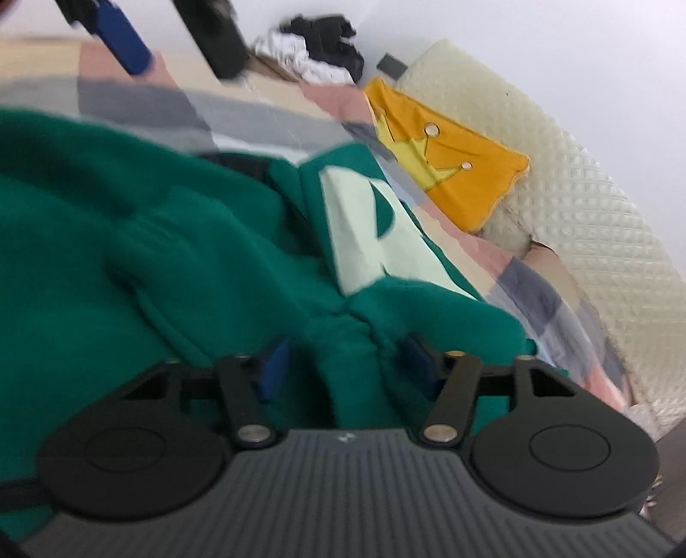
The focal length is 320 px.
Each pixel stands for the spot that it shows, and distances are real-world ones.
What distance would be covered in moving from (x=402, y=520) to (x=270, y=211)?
265 millimetres

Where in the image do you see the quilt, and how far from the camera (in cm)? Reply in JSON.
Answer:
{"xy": [141, 103], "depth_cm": 31.2}

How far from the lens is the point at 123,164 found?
0.178 metres

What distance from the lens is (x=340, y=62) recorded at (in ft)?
3.686

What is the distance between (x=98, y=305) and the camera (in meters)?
0.124

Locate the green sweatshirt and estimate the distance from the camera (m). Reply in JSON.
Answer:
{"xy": [171, 258], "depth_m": 0.160}

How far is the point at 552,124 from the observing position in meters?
0.831

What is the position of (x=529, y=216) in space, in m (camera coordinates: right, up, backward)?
(0.580, 0.154, -0.899)

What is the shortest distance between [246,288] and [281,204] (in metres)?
0.124

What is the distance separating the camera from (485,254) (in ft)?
2.315

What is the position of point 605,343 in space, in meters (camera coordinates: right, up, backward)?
(0.799, -0.247, -0.729)

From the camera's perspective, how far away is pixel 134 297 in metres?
0.137

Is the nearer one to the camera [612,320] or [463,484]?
[463,484]

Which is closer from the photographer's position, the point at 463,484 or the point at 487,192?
the point at 463,484

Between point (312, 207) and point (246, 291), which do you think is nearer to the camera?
point (246, 291)

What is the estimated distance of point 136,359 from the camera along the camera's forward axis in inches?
4.57

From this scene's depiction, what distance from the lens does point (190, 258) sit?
170 millimetres

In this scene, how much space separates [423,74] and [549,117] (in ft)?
1.625

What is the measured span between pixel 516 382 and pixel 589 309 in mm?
1005
